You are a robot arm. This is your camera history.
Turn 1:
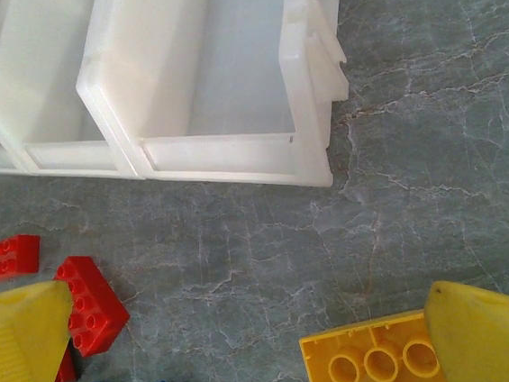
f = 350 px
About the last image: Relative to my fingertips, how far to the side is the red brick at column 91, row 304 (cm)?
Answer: My estimate is 10.5 centimetres to the left.
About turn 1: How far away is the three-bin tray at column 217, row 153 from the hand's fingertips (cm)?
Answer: 10.0 centimetres from the fingertips.
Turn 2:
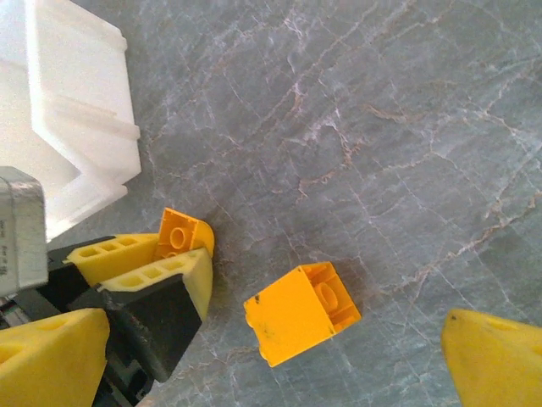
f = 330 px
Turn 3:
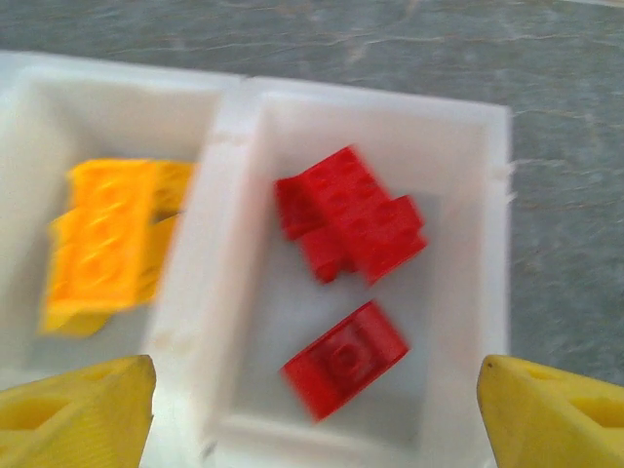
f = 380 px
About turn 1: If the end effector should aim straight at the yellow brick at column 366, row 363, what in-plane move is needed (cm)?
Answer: 4.9 centimetres to the right and 6.5 centimetres down.
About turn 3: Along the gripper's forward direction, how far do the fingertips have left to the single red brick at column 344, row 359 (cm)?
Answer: About 7.2 centimetres, forward only.
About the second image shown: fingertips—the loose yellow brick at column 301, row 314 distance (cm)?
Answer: Looks like 5.3 centimetres.
